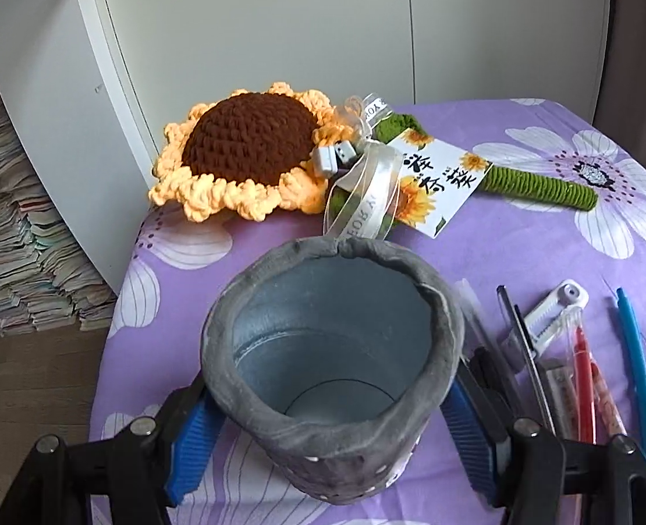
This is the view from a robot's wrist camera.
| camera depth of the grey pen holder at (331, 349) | 13.4 centimetres |
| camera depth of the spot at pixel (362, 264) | 11.1 centimetres |
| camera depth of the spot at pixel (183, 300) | 25.6 centimetres |
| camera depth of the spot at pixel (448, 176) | 26.9 centimetres |
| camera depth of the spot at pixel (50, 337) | 91.7 centimetres |
